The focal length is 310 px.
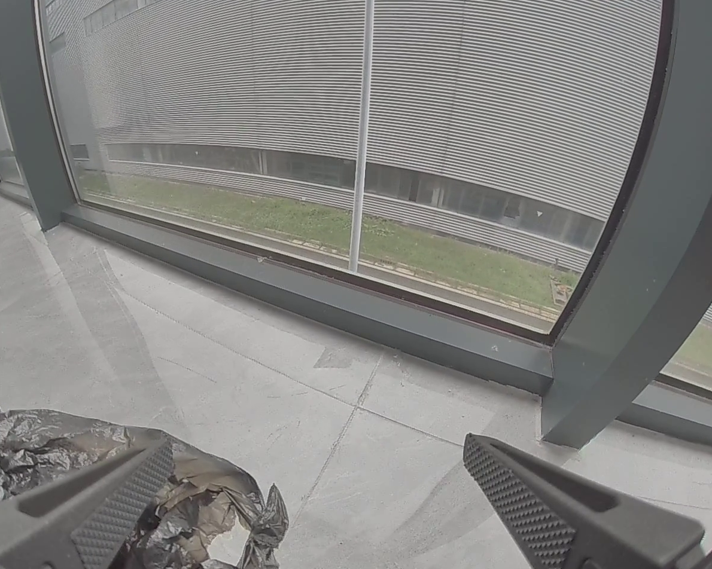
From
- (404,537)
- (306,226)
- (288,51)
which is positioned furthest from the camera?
(306,226)

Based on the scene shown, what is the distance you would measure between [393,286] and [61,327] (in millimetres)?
633

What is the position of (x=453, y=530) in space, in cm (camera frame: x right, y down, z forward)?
(11.5, 26.6, 28.4)

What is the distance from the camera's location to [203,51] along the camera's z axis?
43.1 centimetres

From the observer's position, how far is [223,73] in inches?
17.52

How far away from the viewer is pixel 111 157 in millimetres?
649

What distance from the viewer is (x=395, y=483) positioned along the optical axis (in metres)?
0.324

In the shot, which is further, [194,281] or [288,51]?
[194,281]

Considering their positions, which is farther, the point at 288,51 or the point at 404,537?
the point at 288,51

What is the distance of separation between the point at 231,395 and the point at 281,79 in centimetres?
48.2

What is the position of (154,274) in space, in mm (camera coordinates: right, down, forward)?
(-433, -22, 585)

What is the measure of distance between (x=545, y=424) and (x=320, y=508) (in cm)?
31.7

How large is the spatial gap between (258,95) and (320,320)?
393mm

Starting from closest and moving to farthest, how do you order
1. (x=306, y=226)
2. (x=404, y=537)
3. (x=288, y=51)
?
(x=404, y=537), (x=288, y=51), (x=306, y=226)

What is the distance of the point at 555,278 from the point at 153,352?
62.9cm

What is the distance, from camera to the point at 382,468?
33.7 centimetres

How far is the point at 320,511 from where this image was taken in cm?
29.0

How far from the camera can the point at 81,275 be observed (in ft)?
1.839

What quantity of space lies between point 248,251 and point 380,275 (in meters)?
0.267

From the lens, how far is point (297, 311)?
1.724 ft

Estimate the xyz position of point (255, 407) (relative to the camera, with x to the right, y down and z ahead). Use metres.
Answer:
(-0.131, 0.165, 0.381)

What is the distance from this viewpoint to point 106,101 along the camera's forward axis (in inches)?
21.86
